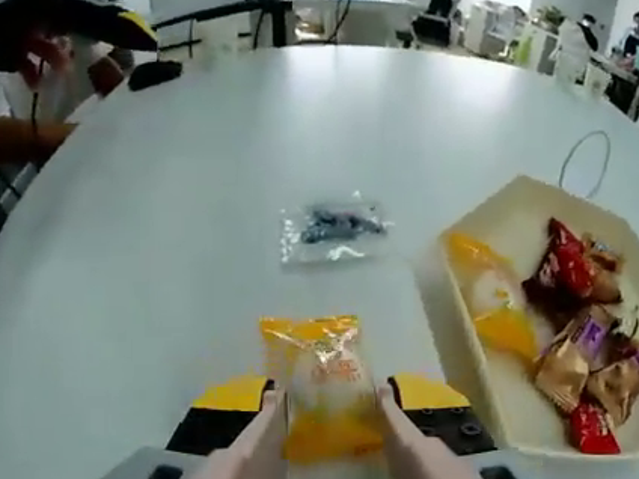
farther target (pixel column 222, row 324, pixel column 537, row 243) - Pixel column 537, row 243.
depth of pixel column 452, row 187 - 0.243 m.
real distance pixel column 452, row 187 to pixel column 259, row 62 - 0.398 m.
pixel column 259, row 62 distance to camera - 0.468 m.
farther object (pixel column 570, row 336 | pixel column 505, row 8) - Pixel column 505, row 8.
